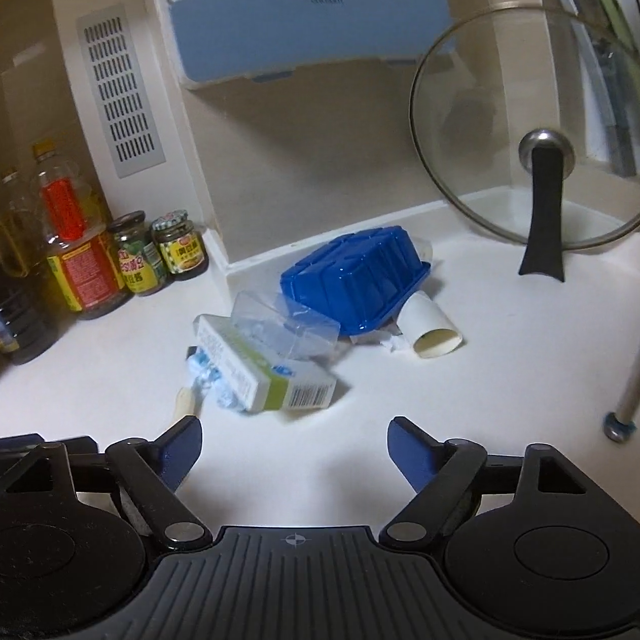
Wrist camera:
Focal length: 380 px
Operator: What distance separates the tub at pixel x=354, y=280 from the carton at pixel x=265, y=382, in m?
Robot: 0.122
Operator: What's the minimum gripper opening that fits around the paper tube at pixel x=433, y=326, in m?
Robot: 0.061
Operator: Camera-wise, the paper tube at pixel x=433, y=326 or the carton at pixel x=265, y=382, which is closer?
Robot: carton
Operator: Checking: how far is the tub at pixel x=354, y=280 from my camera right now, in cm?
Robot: 31.9
